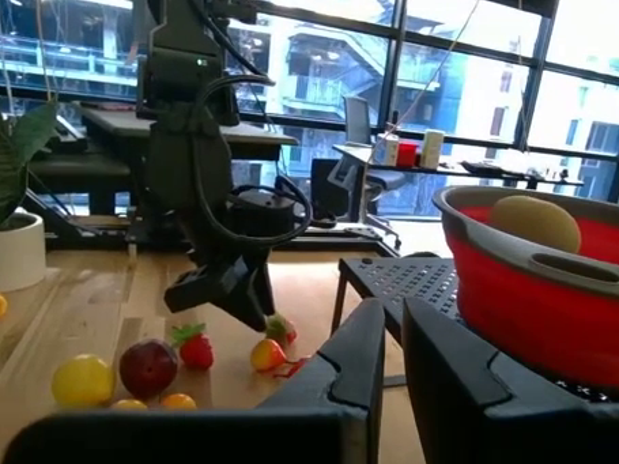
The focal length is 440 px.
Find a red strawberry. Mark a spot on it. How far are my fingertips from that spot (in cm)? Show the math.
Where the fingertips would meet: at (400, 312), depth ~ 10.9 cm
Red strawberry: at (189, 338), depth ~ 43.4 cm
Forward = object depth - fingertip depth = 43.4 - 10.9 = 32.5 cm
Right of the fingertips ~ -17.6 cm
Down from the fingertips ~ 8.1 cm
Distance = sqrt(forward**2 + right**2 + down**2) = sqrt(32.5**2 + (-17.6)**2 + 8.1**2) = 37.8 cm
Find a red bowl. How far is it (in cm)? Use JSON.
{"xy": [610, 316], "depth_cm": 18.7}
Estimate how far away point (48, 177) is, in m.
0.883
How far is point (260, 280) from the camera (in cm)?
46.9
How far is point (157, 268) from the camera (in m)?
0.640
